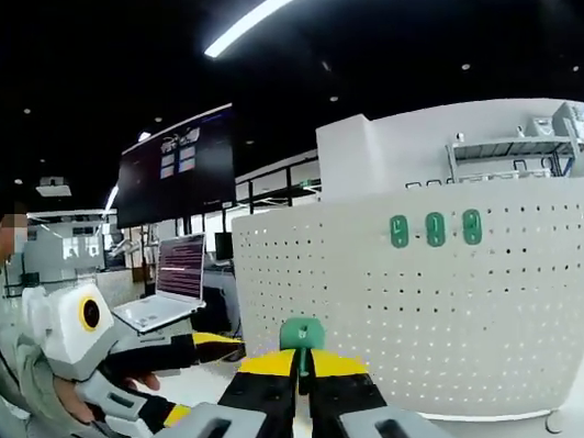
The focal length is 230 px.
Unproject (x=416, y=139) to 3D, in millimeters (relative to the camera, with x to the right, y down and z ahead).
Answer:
(1478, -984, 2400)

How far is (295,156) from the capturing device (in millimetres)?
4028

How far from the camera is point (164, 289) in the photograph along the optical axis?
0.802 meters

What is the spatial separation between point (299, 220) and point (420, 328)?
0.866 ft

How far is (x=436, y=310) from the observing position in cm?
25.2

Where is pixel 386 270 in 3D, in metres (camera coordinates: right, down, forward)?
(0.134, 0.071, 0.302)

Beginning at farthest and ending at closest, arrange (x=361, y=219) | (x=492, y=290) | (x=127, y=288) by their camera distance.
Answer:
(x=127, y=288) > (x=361, y=219) > (x=492, y=290)

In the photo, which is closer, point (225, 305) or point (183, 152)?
point (183, 152)

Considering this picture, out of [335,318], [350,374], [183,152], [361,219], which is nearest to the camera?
[350,374]

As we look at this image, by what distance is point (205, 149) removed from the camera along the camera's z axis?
68.6 cm

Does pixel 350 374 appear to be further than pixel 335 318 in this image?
No

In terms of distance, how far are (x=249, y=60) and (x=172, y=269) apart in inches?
85.22

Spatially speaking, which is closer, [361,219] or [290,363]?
[290,363]

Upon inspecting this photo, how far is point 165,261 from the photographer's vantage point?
846 mm

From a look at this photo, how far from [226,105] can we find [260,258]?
526 mm

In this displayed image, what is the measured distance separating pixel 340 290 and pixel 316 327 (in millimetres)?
244

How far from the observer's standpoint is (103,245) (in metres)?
3.798

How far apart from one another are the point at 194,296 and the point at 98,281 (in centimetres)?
366.0

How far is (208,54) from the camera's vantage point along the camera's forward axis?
142.4 centimetres

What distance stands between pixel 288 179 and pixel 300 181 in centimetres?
21.9

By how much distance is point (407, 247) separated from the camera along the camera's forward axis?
28.4cm

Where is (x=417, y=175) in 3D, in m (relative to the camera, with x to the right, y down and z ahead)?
(1.448, -0.539, 2.392)

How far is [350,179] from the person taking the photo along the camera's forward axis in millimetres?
2755
